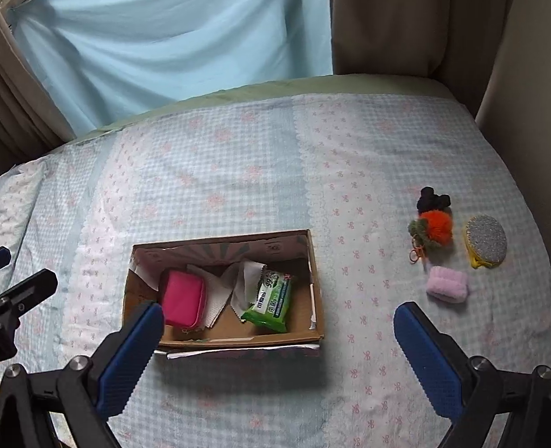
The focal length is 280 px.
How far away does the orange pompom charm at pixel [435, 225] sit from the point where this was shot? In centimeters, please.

42.5 centimeters

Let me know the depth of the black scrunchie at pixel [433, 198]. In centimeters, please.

46.4 centimeters

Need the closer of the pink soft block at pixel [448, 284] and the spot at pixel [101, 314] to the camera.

the pink soft block at pixel [448, 284]

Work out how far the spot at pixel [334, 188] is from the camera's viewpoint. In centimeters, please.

55.5 centimeters

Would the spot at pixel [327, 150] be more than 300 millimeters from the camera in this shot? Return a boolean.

true

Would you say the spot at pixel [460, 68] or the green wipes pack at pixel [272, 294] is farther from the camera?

the spot at pixel [460, 68]

